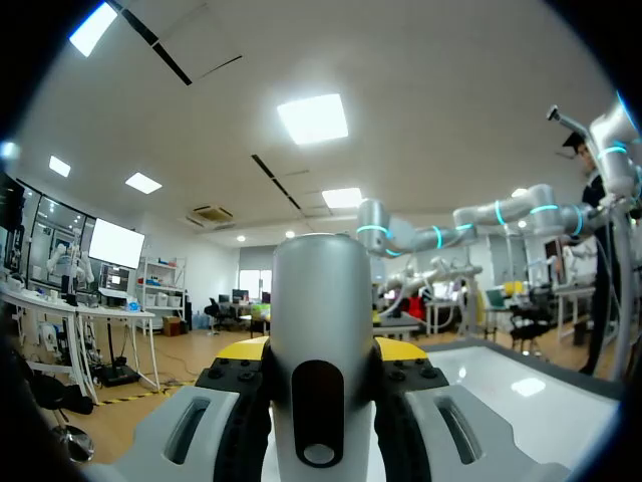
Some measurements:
From this vantage point, how far off is the spot at pixel x=172, y=375? Report lengths in feet.
Approximately 5.2 feet

From this vantage point, how far off is the spot at pixel x=498, y=336? Report lengths in feet.
Approximately 7.5 feet

From this vantage point, how far off is the spot at pixel x=353, y=204? Report lengths in feet.
Approximately 12.4 feet

